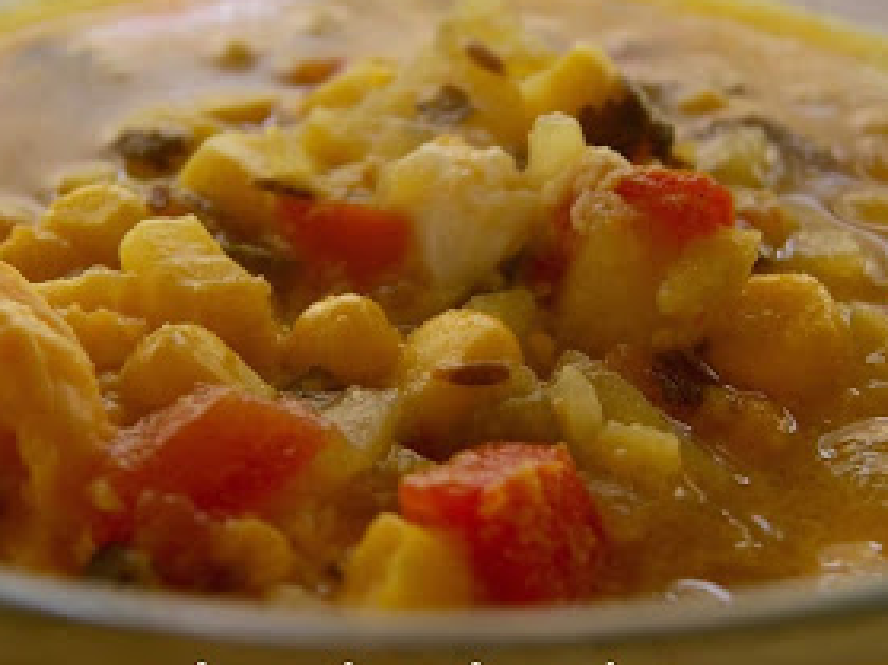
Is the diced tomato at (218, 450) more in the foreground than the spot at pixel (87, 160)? yes
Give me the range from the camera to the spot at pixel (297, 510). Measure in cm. The camera is 29.1 centimeters from the spot at pixel (297, 510).
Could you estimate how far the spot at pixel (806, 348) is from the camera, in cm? Depth: 31.6 centimeters.
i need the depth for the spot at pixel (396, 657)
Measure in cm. 22.7 centimeters or so.
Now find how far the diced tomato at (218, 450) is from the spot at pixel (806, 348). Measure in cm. ~6.2 centimeters
